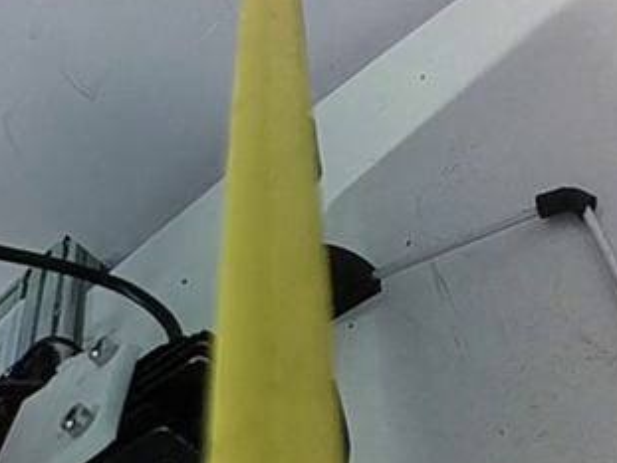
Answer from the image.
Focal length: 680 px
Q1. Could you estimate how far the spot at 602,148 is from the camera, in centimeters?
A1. 28.9 centimeters.

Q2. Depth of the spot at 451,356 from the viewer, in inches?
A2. 10.8 inches.

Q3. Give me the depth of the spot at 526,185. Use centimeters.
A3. 30.6 centimeters.

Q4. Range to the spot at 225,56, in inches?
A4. 18.7 inches.

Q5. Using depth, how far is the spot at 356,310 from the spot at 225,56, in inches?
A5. 9.2 inches.

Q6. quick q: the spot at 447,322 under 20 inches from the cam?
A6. Yep.

